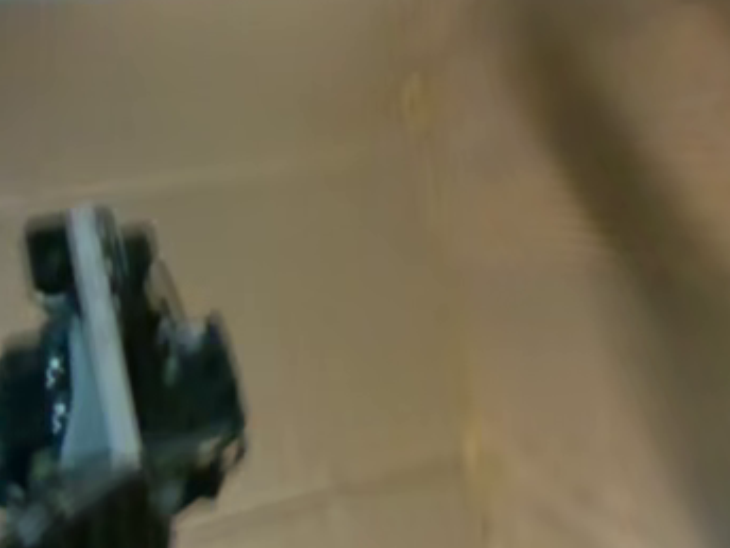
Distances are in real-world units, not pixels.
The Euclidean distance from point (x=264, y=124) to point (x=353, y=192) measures 12.5 cm.
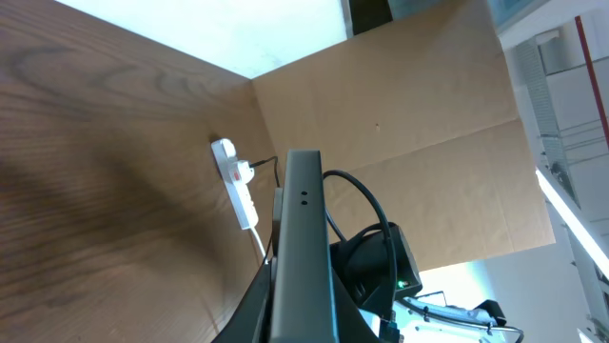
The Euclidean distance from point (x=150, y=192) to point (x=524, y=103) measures 388.6 cm.
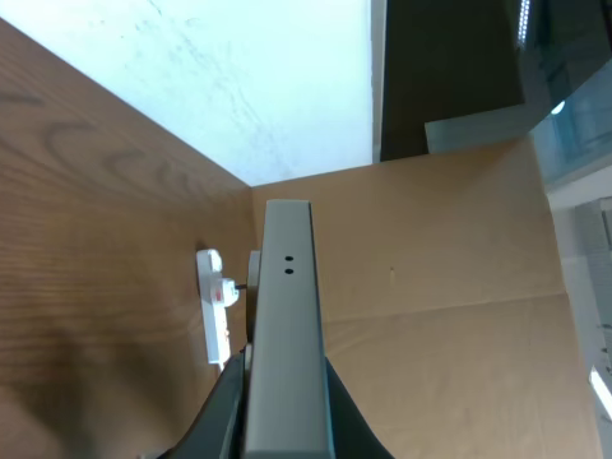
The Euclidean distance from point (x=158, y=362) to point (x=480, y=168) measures 90.2 cm.
